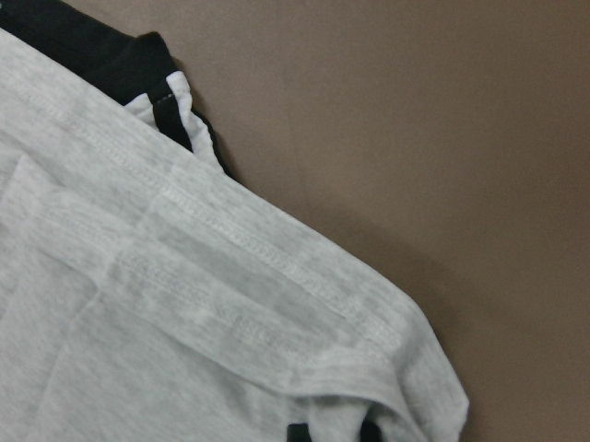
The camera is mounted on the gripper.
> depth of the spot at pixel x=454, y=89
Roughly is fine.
The spot at pixel x=454, y=89 sits about 167 millimeters away.
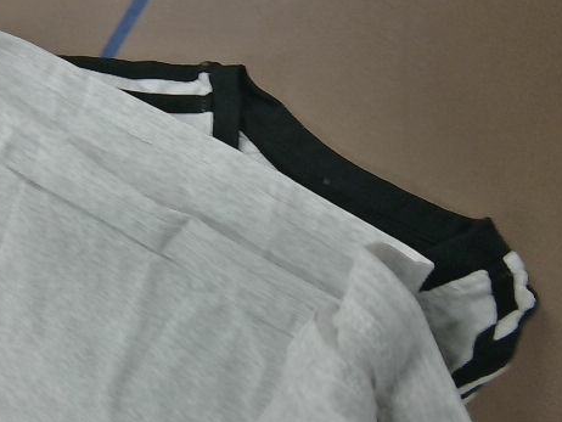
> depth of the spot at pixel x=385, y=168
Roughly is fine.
The spot at pixel x=385, y=168 sits about 307 millimeters away.
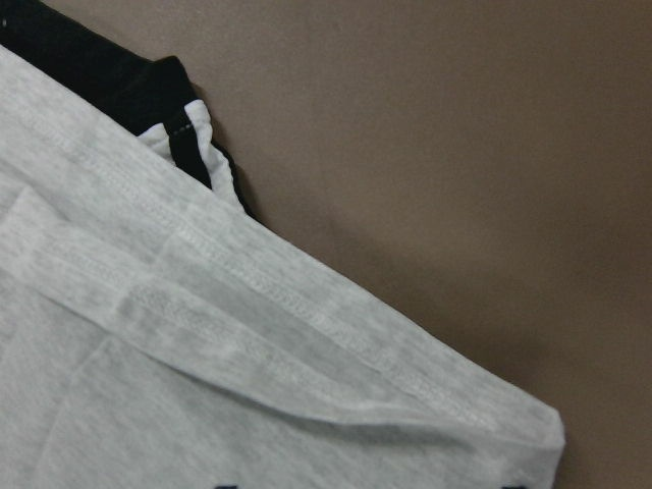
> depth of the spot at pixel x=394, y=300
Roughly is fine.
The spot at pixel x=394, y=300 sits about 168 millimeters away.
